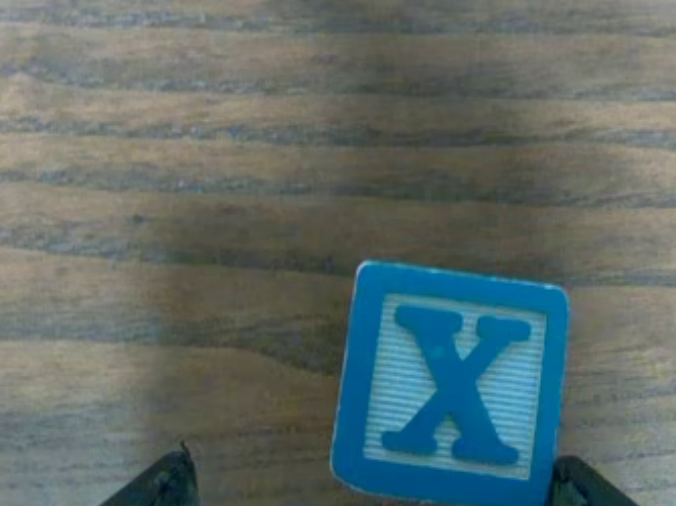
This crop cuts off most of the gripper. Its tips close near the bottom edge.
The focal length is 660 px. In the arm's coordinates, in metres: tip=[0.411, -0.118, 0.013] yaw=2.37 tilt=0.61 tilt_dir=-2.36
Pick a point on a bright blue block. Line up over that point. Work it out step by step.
Bright blue block: at (452, 385)
Where the gripper would land: (365, 490)
Gap right in the picture ≈ 0.012 m
Gap up in the picture ≈ 0.015 m
Picture right, in the arm's axes = (cos(yaw), sin(yaw)) = (cos(2.37), sin(2.37)) = (-0.717, 0.697)
Picture up, in the arm's axes = (-sin(yaw), cos(yaw)) = (-0.697, -0.717)
Move = gap right × picture right + gap up × picture up = 0.012 × (-0.717, 0.697) + 0.015 × (-0.697, -0.717) = (-0.019, -0.002) m
Goal = tip + move = (0.411, -0.118) + (-0.019, -0.002) = (0.392, -0.120) m
Distance to move = √((-0.019)² + (-0.002)²) = 0.019 m
Lined up before moving (within 0.02 m)? 0.019 < 0.02, so yes
